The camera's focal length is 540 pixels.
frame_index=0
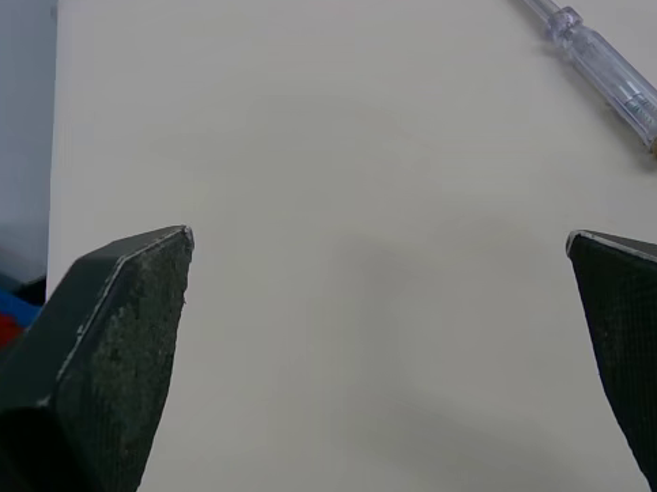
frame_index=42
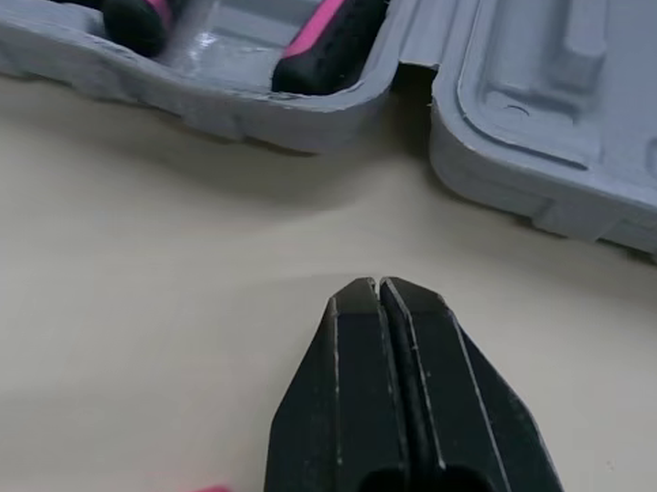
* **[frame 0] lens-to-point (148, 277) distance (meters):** 0.08
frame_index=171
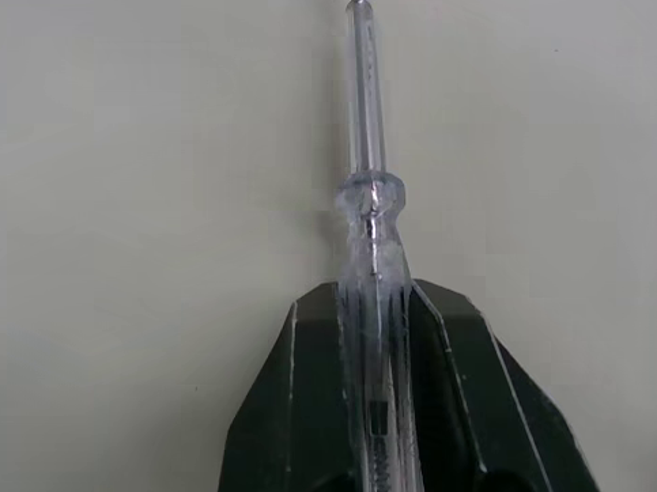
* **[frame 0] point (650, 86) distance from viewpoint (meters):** 0.17
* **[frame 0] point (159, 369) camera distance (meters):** 0.08
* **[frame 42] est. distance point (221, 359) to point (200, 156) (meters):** 0.04
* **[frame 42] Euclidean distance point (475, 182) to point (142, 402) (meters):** 0.08
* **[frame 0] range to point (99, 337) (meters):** 0.06
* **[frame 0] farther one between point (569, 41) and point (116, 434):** point (569, 41)
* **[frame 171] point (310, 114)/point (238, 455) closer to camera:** point (238, 455)
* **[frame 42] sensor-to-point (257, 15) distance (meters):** 0.13
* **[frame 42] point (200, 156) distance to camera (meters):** 0.11
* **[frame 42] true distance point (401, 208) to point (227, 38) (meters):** 0.05
